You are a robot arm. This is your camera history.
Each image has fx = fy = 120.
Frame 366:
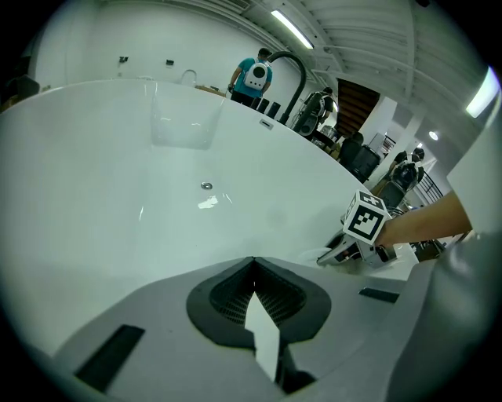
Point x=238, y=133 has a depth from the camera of 666 millimetres.
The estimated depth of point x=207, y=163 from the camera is 796 millimetres.
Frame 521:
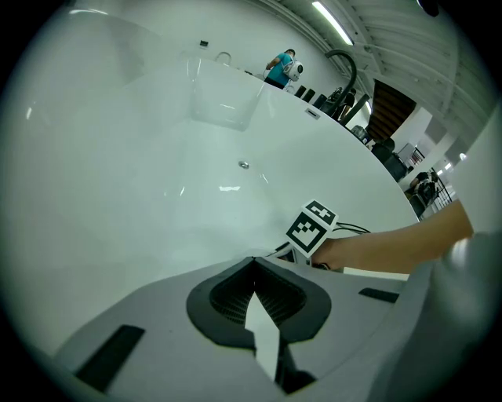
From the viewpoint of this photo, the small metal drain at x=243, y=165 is 662 millimetres away.
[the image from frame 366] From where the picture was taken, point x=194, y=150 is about 847 millimetres away.
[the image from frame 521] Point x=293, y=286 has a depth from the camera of 62 millimetres.
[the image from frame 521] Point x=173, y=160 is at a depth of 455 millimetres.
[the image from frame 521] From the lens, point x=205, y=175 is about 495 millimetres away.
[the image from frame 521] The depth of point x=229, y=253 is 352 millimetres.
